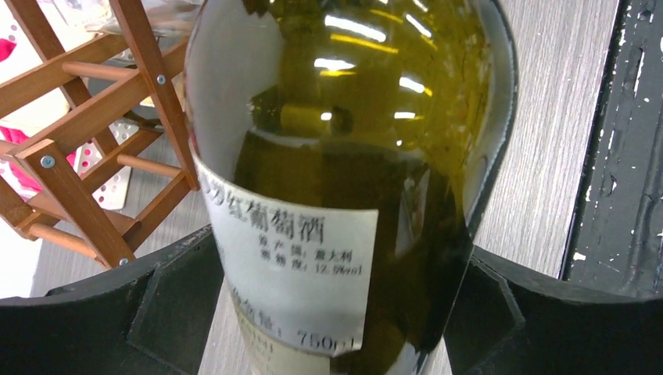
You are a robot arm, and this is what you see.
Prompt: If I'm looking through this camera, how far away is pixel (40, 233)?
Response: Around 30.3 centimeters.

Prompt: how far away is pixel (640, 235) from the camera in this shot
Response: Its depth is about 28.5 centimeters.

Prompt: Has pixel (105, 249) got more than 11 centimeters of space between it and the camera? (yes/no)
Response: yes

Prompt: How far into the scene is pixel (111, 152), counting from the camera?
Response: 37.1 centimeters.

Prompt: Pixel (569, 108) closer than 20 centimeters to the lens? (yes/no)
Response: no

